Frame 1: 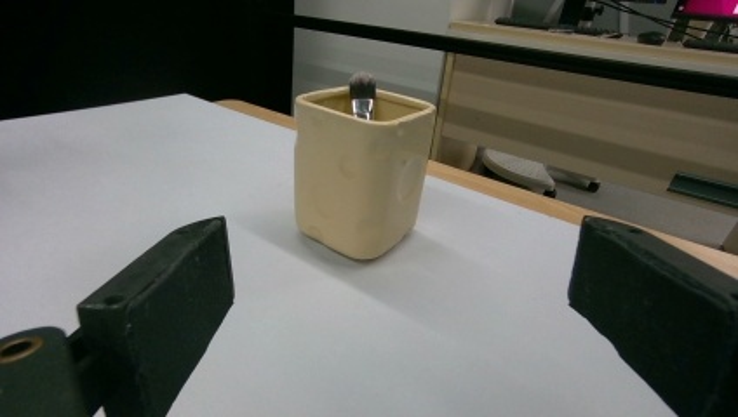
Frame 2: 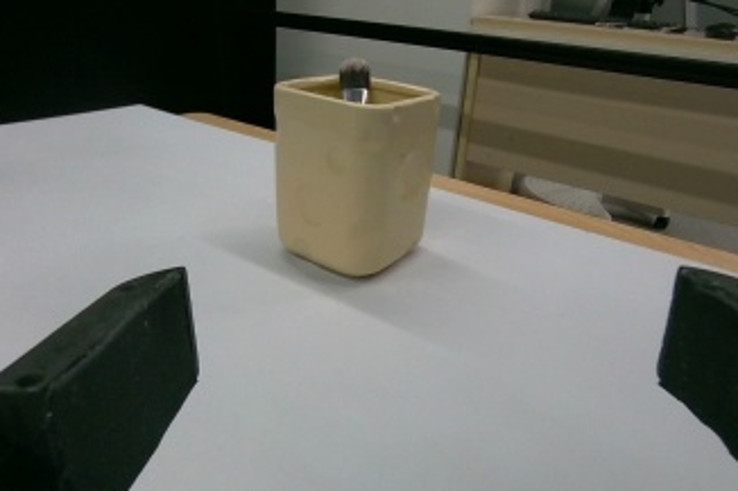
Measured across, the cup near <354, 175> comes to 0.10 metres.
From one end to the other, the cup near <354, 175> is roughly 0.15 metres.
